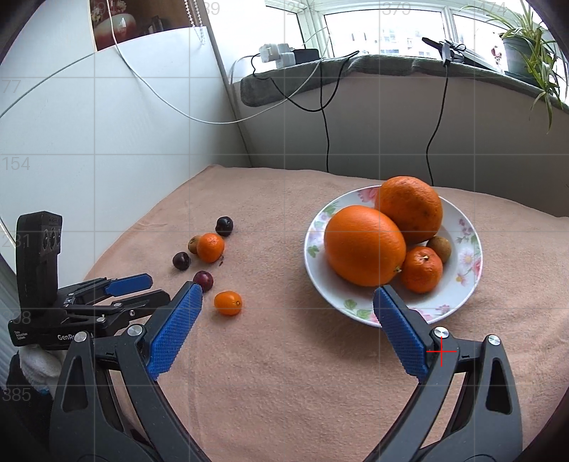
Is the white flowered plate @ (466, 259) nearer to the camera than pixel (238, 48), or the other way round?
The white flowered plate @ (466, 259), I think.
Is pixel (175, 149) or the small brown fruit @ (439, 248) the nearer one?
The small brown fruit @ (439, 248) is closer.
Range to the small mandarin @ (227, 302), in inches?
7.5 inches from the camera.
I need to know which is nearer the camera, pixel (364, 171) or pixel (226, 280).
Closer: pixel (226, 280)
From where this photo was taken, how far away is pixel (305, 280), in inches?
About 8.4 inches from the camera.
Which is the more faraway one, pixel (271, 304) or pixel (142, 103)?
It would be pixel (142, 103).
